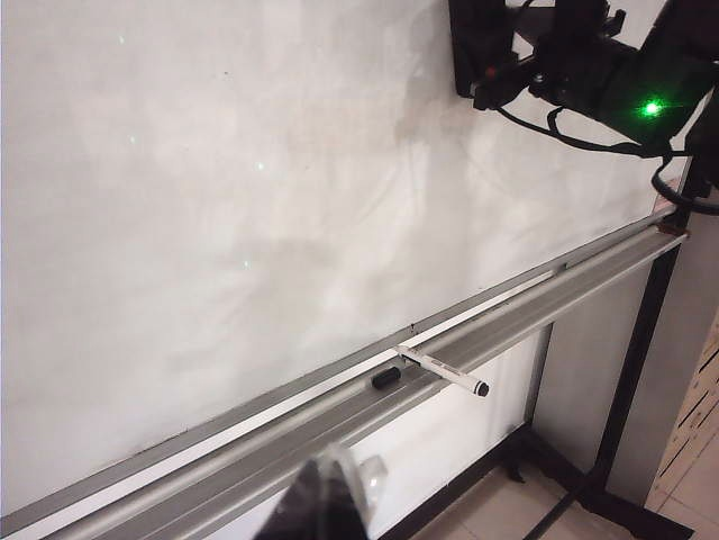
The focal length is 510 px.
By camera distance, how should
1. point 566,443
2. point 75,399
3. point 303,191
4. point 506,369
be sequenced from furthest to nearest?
point 566,443 > point 506,369 > point 303,191 > point 75,399

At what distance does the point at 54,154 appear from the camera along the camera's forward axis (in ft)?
0.981

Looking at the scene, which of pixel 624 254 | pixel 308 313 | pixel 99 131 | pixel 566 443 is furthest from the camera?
pixel 566 443

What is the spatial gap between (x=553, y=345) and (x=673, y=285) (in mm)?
456

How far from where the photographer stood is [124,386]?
39.1cm

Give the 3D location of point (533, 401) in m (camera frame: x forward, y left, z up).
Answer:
(1.818, -0.583, -0.461)

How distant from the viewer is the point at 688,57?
1.110ft

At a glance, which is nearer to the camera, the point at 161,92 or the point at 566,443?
the point at 161,92

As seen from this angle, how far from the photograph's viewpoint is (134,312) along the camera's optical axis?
1.219 ft

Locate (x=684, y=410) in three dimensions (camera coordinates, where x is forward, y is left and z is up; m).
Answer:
(1.444, -0.890, -0.391)

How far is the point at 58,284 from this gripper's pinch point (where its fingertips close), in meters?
0.303

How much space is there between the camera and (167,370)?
0.412m

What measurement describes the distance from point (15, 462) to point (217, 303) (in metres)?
0.175

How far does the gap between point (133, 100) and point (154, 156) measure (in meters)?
0.037

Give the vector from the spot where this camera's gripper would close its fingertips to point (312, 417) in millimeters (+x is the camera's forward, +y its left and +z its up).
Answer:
(432, 49, -113)

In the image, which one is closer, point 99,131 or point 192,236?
point 99,131

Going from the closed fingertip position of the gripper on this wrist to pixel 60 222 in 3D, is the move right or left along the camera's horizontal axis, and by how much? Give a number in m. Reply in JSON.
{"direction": "left", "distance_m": 0.180}

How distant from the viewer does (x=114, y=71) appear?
0.994ft

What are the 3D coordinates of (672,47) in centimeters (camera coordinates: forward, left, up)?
(34.2, -20.3, 14.9)

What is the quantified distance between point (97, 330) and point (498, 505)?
173.6cm

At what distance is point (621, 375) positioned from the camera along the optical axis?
1.502 meters

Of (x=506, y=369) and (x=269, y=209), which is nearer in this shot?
(x=269, y=209)

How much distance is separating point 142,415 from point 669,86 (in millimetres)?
463

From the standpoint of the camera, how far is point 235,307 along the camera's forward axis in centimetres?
43.3

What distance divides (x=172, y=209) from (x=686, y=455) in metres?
1.965

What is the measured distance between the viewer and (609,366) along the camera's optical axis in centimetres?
153.6

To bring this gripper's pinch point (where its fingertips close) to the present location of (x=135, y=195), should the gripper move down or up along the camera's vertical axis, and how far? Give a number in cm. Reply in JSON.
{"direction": "up", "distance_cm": 8.8}
